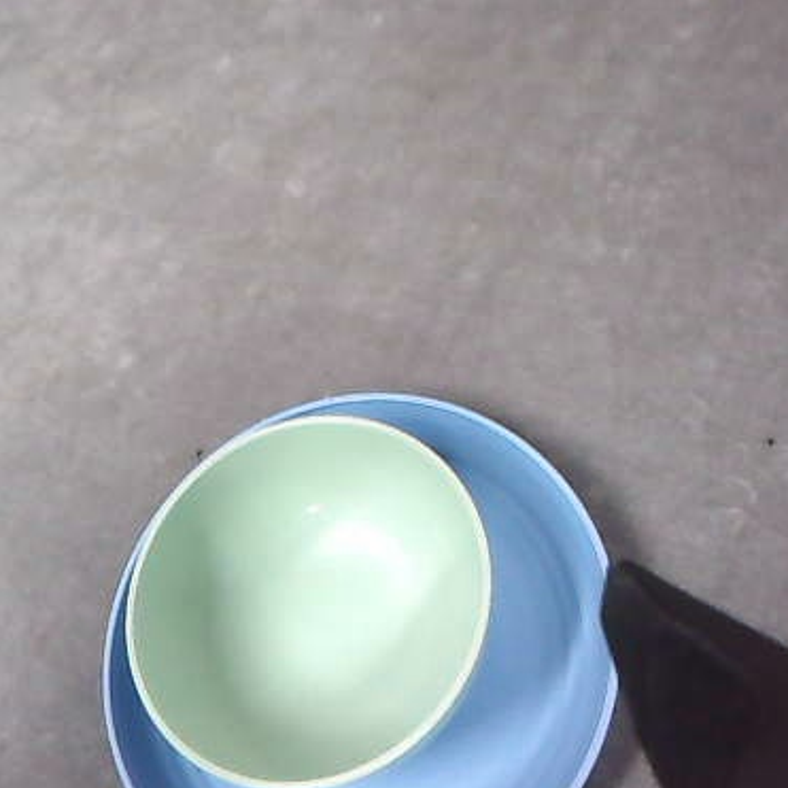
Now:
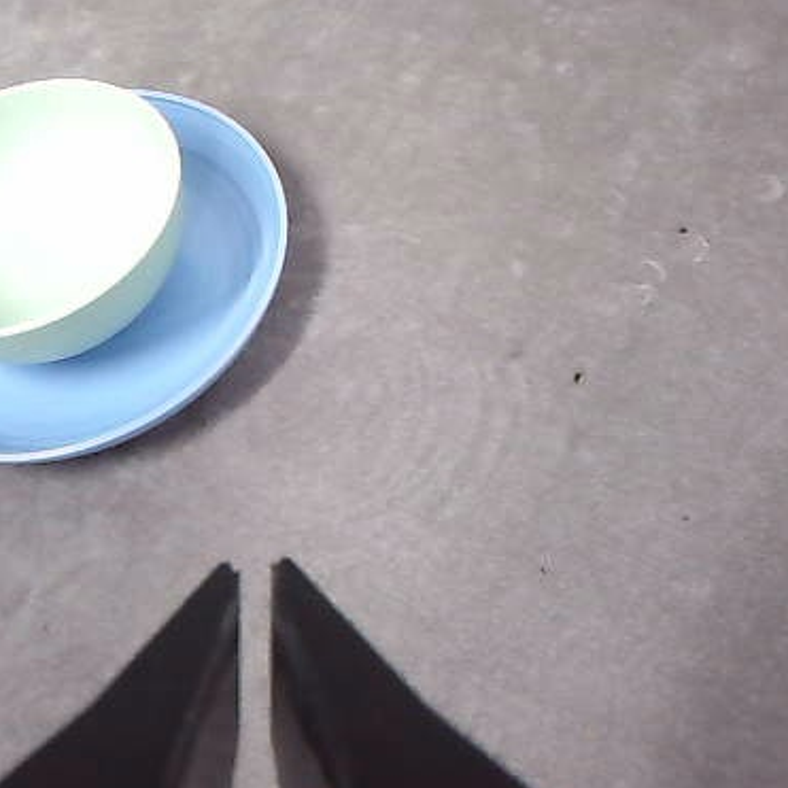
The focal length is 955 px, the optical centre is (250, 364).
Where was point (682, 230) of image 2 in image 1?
[770, 441]
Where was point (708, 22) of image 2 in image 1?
[782, 188]
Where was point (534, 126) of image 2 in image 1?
[602, 324]
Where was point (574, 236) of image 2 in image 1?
[653, 452]
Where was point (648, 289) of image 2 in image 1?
[738, 514]
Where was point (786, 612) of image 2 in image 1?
out of view
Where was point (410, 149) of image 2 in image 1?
[476, 357]
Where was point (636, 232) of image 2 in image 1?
[720, 445]
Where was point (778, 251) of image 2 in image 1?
out of view
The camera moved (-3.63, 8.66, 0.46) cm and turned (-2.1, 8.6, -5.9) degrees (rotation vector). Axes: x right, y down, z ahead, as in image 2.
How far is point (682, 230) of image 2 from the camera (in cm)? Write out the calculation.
Same point in image 1: (770, 441)
Lens distortion: small
Without the rotation = (770, 441) rotated by (2.1, -8.6, 5.9) degrees = (588, 444)
Parallax in y = 444 − 230 = 214 px
Pixels from centre = 444 − 364 = 80 px
Depth = (focal length × move down − pixels from centre × move ahead) ÷ parallax = (955 × 8.66 − 80 × 0.46) ÷ 214 = (8270.3 − 36.8) ÷ 214 = 8233.5 ÷ 214 = 38.5 cm
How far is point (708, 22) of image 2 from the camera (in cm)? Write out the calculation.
Same point in image 1: (782, 188)
Lens distortion: small
Without the rotation = (782, 188) rotated by (2.1, -8.6, 5.9) degrees = (626, 210)
Parallax in y = 210 − 22 = 188 px
Pixels from centre = 210 − 364 = -154 px
Depth = (focal length × move down − pixels from centre × move ahead) ÷ parallax = (955 × 8.66 − (-154) × 0.46) ÷ 188 = (8270.3 − (-70.84)) ÷ 188 = 8341.14 ÷ 188 = 44.4 cm
